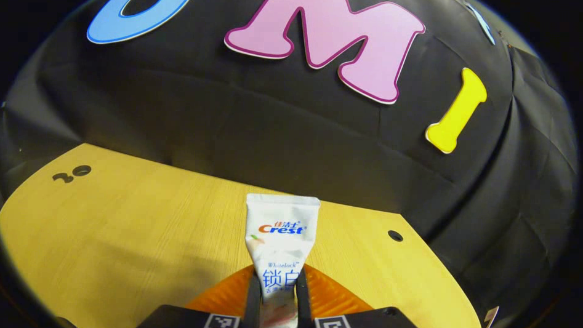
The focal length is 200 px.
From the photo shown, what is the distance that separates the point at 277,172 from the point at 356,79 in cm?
28.6

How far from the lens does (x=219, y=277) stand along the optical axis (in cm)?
21.5

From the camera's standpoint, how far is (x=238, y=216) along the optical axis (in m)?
0.35

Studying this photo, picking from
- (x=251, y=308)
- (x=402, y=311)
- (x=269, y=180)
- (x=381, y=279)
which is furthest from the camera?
(x=269, y=180)

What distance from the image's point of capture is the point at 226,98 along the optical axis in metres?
0.34

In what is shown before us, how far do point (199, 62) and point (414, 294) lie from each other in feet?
2.16

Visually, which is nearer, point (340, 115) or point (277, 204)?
point (277, 204)

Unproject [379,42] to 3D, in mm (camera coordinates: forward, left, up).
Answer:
(288, -174, 276)

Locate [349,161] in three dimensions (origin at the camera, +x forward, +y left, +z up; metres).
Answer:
(0.445, -0.136, 0.008)

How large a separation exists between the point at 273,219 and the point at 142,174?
0.41m

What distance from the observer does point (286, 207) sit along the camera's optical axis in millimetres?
116

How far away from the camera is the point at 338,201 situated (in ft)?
1.71

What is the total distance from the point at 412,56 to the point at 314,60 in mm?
224

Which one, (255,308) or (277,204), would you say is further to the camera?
(277,204)

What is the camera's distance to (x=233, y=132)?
38.0cm

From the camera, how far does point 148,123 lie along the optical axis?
0.34 meters

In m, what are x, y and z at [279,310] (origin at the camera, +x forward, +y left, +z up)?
(0.096, 0.007, -0.110)

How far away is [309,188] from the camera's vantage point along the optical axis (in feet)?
1.60

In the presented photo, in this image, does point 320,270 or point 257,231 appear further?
point 320,270

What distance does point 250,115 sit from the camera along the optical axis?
1.188 feet

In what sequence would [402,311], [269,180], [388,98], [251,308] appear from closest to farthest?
1. [251,308]
2. [402,311]
3. [388,98]
4. [269,180]

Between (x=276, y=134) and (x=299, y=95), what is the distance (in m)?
0.10

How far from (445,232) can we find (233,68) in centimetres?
89.9
